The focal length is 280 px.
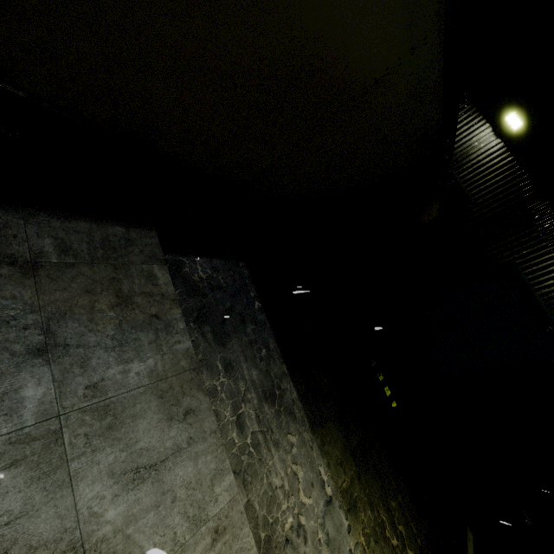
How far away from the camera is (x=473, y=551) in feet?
21.0

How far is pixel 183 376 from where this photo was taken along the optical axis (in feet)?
9.27

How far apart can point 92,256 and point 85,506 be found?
6.54 feet

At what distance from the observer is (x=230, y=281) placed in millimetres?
5012

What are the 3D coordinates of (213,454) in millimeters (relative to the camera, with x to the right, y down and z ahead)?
(-615, 1720, 2678)

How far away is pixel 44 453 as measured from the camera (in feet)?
6.03

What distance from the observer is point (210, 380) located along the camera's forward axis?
144 inches

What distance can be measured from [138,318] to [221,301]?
1.86 m

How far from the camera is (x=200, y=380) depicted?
294cm

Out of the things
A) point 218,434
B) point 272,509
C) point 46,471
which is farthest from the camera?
point 272,509

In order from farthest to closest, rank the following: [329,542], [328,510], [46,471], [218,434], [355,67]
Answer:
[328,510], [329,542], [218,434], [355,67], [46,471]

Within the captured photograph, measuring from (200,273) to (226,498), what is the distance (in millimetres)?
2935

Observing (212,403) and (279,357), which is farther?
(279,357)

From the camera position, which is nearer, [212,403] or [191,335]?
[212,403]

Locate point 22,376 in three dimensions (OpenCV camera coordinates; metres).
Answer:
(-1.77, 0.70, 1.93)

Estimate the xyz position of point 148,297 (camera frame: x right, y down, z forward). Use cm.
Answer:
(-136, 22, 294)

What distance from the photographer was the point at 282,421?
173 inches

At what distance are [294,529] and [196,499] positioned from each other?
2075mm

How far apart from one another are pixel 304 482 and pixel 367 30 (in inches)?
212

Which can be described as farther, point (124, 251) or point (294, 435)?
point (294, 435)

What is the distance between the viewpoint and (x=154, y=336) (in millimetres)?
2789

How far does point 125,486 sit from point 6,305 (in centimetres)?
161

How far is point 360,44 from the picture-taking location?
2.27m
